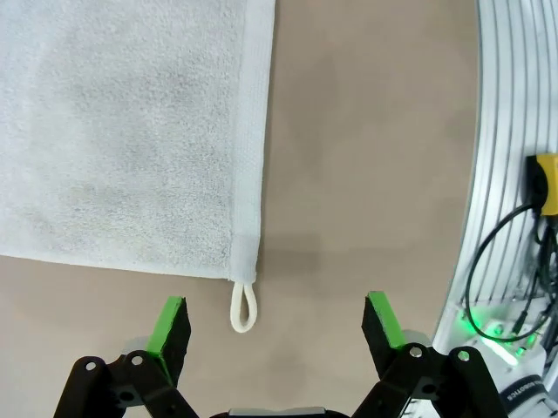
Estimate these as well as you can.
> Guess how far the cream towel at (122, 131) is from the lens.
[A] 26 inches
[B] 13 inches
[C] 3 inches
[D] 7 inches
[D]
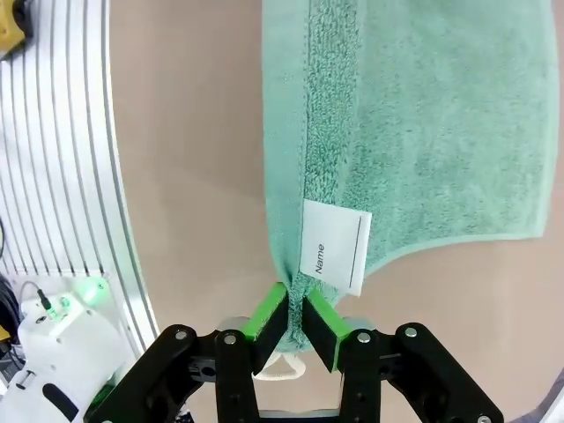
> Guess how far point (267, 382) is from the lens.
[A] 116 inches
[B] 26 inches
[C] 55 inches
[D] 12 inches
[D]
